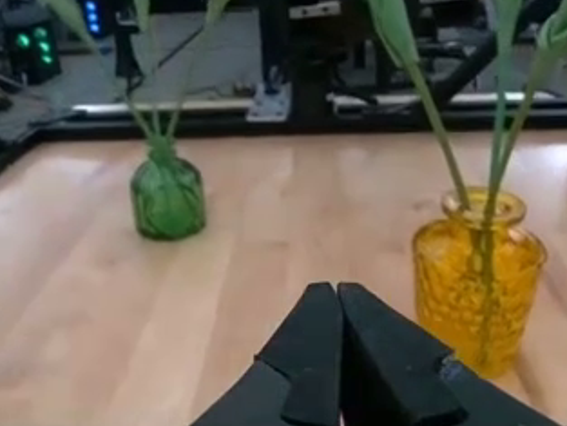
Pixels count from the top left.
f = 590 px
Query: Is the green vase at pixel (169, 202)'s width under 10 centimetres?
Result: yes
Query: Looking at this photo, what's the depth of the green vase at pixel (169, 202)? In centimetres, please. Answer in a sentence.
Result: Relative to the camera, the green vase at pixel (169, 202) sits at a depth of 51.1 centimetres.
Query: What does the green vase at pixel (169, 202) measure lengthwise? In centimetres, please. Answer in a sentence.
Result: The length of the green vase at pixel (169, 202) is about 8.8 centimetres.
